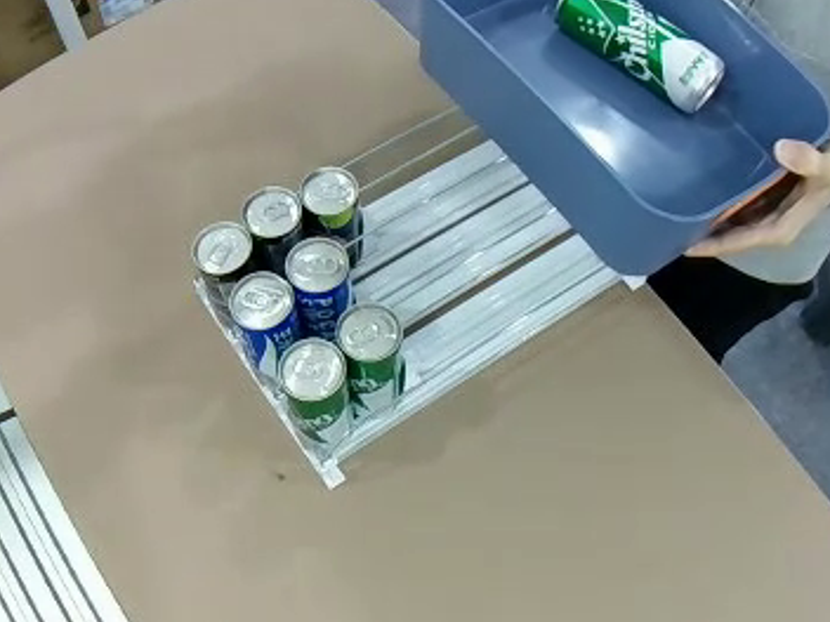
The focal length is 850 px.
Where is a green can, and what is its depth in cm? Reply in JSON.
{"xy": [600, 15], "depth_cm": 59.2}
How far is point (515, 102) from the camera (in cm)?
56.1
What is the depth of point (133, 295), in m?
0.814
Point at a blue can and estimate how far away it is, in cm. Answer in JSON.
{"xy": [265, 314], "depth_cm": 65.5}
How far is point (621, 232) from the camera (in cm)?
55.6
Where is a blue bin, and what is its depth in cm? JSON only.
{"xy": [590, 163], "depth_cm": 52.9}
